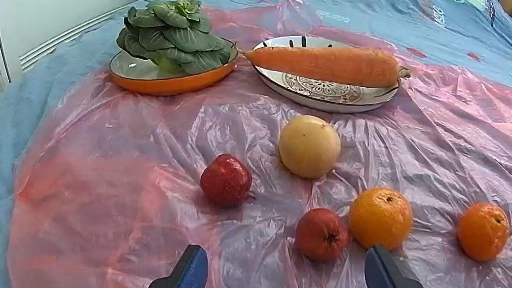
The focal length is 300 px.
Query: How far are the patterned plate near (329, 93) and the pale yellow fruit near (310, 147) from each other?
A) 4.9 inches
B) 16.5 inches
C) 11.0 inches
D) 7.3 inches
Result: A
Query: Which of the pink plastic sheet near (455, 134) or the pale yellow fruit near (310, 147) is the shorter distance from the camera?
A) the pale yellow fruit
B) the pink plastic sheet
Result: A
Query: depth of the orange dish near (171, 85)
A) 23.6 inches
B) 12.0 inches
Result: B
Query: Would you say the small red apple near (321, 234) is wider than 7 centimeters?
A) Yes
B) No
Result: B
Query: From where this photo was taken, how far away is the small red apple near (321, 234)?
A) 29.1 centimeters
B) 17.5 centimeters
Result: B
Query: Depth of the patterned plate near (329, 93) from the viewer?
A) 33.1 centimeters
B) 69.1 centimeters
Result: A
